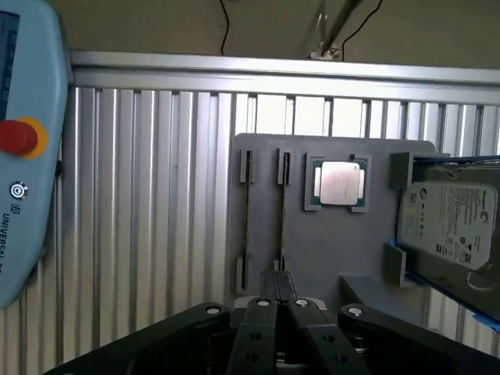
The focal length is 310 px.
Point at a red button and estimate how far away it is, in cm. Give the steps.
Pixel: (18, 136)
Edge pixels: (19, 121), (19, 154)
Apparent size = 154 − 121 = 33 px
Physical size ≈ 2.8 cm
Distance = focal length × physical size / apparent size = 310 × 2.8 / 33 = 26.3 cm
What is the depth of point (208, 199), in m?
0.327
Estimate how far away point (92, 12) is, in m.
1.148
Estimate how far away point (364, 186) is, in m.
0.305
